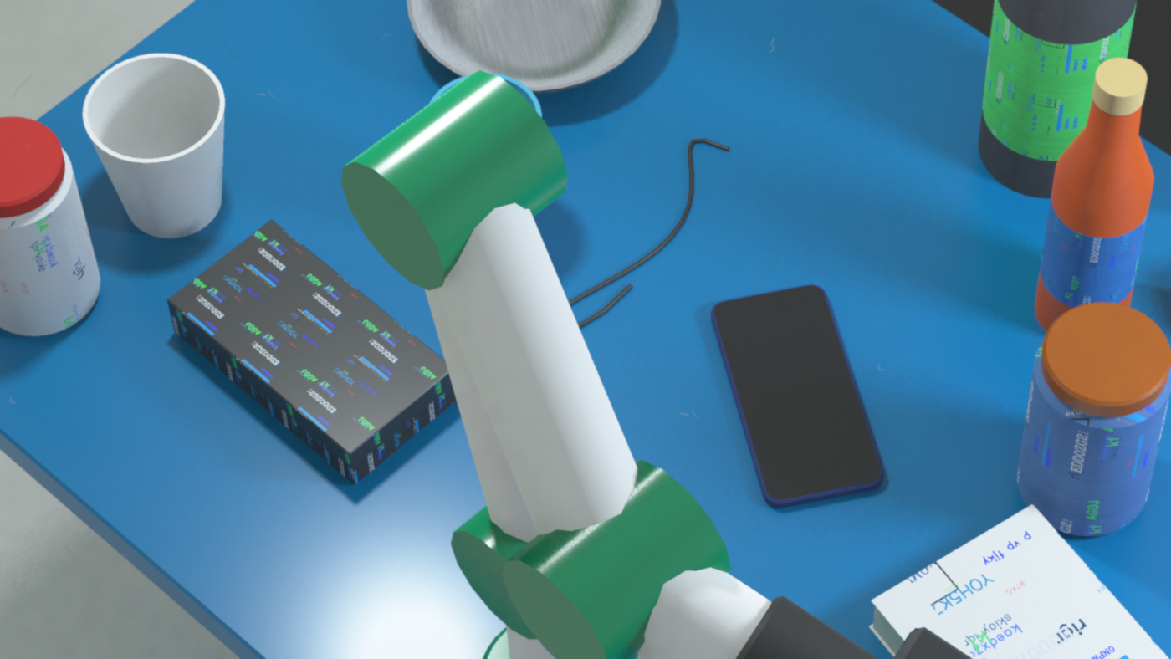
distance camera to the box near column 313, row 350:
1.97 metres
viewer distance to the jar near column 1095, row 418:
1.81 metres
range to the bottle near column 1098, row 201:
1.88 metres
viewer distance to the phone near column 796, row 396:
1.97 metres
closer to camera (pixel column 488, row 59 vs pixel column 1071, row 434):
pixel column 1071, row 434
estimated depth of pixel column 353, row 227:
2.07 metres
